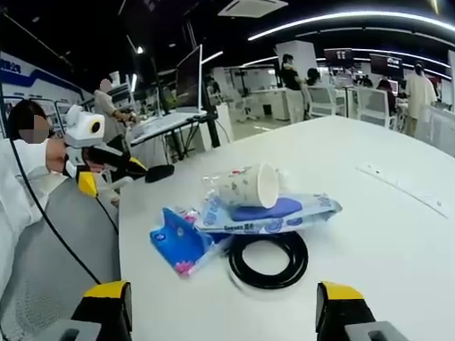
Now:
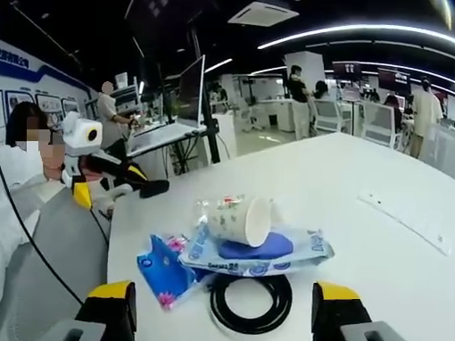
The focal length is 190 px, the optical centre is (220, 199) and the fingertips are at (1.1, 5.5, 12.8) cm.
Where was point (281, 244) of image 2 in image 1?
[291, 205]
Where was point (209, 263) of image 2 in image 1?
[224, 226]
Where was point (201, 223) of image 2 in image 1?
[210, 195]
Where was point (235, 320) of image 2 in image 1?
[255, 276]
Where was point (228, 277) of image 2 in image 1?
[245, 238]
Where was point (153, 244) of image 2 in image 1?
[165, 217]
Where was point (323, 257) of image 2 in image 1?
[331, 212]
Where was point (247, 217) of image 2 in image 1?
[259, 179]
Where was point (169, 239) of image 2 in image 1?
[180, 213]
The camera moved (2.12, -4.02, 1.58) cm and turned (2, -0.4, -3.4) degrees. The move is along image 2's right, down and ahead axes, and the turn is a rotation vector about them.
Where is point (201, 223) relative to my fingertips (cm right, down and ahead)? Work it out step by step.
Match in image 1: (210, 195)
Lens distortion: small
Without the rotation = (210, 195) rotated by (-2, 0.4, 3.4) degrees = (211, 201)
Disparity in y = 201 − 223 = -22 px
Pixels from centre = 201 − 199 = 2 px
Depth = (focal length × move down − pixels from centre × move ahead) / disparity = (190 × (-4.02) − 2 × 1.58) / (-22) = (-763.8 − 3.16) / (-22) = -766.96 / (-22) = 34.9 cm
Right of the camera = (x − centre x) × depth / focal length = (201 − 220) × 34.9 / 190 = -3.5 cm
Down from the camera = (y − centre y) × depth / focal length = (223 − 199) × 34.9 / 190 = 4.4 cm
Offset = (right, down, depth) − fingertips = (-3.5, 4.4, 34.9) − (1.1, 5.5, 12.8) = (-4.6, -1.1, 22.1) cm
If I closed now, would that point be between the fingertips? no
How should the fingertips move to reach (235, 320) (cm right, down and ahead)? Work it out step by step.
Match in image 1: (255, 276)
Lens distortion: too large to triangulate
Depth ≈ 19.8 cm
Right of the camera ≈ 1.8 cm
Down from the camera ≈ 14.7 cm
Offset = (right, down, depth) − fingertips = (1.8, 14.7, 19.8) − (1.1, 5.5, 12.8) = (0.7, 9.2, 7.0) cm
If I closed now, would that point be between the fingertips? no
